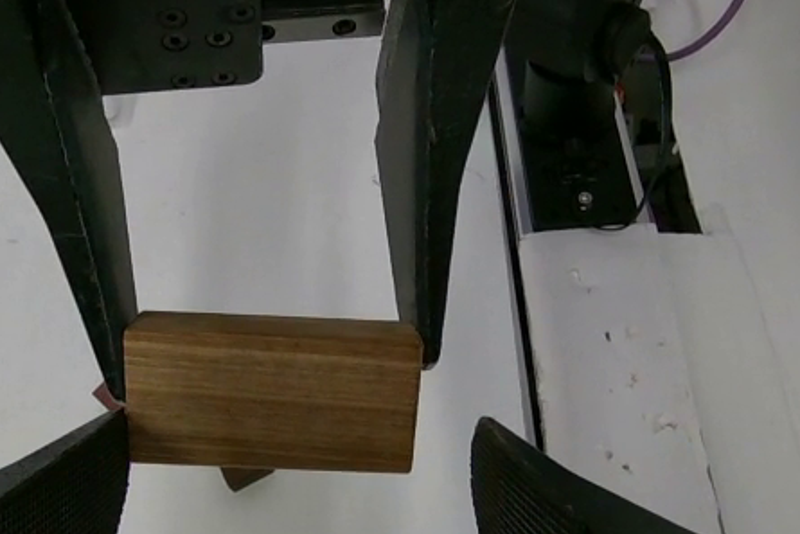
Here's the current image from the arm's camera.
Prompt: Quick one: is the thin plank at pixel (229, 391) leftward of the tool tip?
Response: yes

